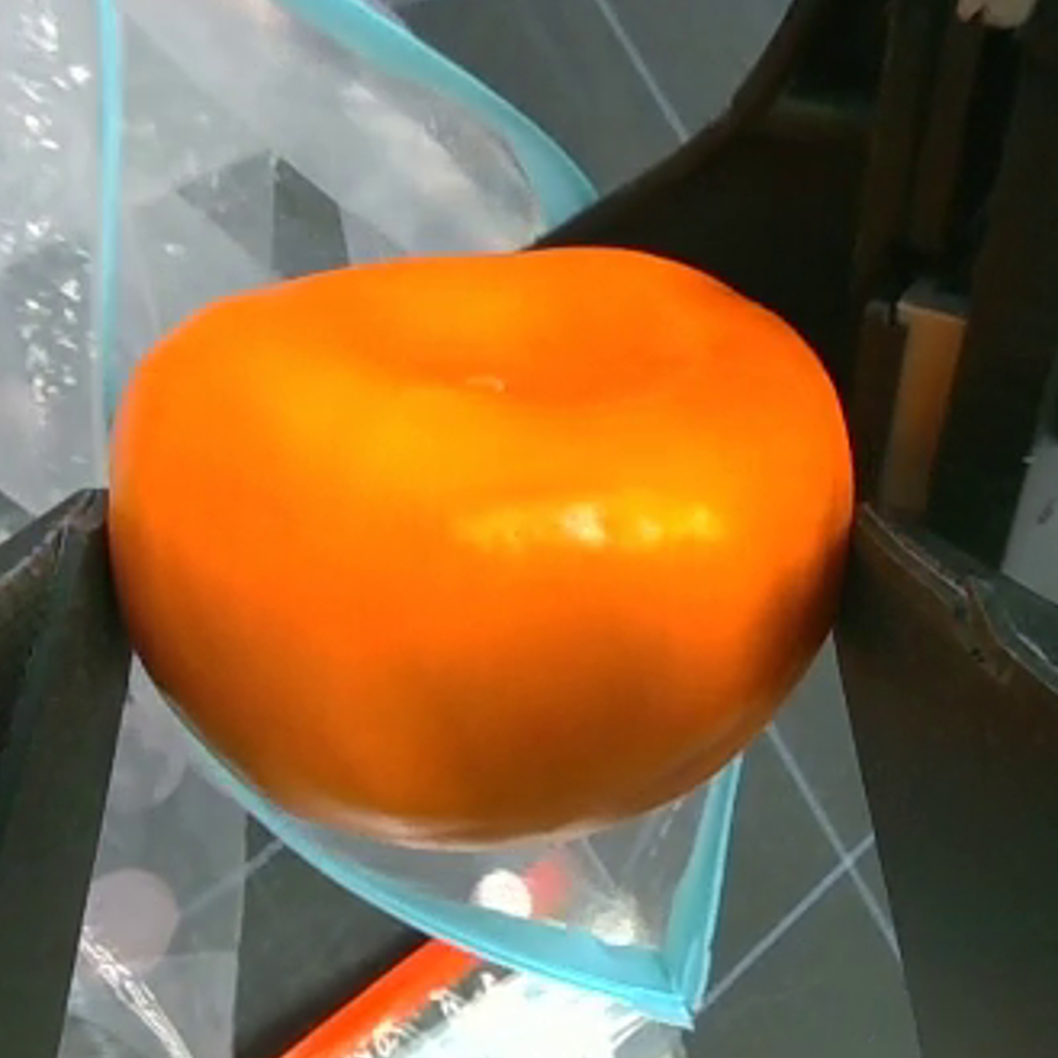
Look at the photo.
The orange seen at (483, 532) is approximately seven centimetres in width.
